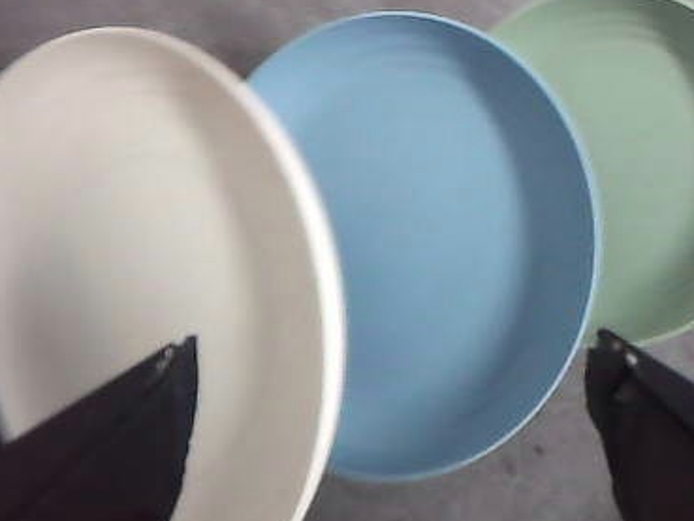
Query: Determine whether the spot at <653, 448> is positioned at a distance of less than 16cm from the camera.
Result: Yes.
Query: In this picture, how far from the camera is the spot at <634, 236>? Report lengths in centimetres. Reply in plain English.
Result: The distance between the lens and the spot at <634, 236> is 46.4cm.
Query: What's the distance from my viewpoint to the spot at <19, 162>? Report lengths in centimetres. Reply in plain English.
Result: Along the camera's viewing axis, the spot at <19, 162> is 34.1cm out.
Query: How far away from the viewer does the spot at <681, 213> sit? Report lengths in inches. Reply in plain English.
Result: The spot at <681, 213> has a depth from the camera of 17.8in.
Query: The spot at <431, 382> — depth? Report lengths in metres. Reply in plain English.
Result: The estimated depth of the spot at <431, 382> from the camera is 0.381m.
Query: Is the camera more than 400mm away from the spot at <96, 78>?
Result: No.
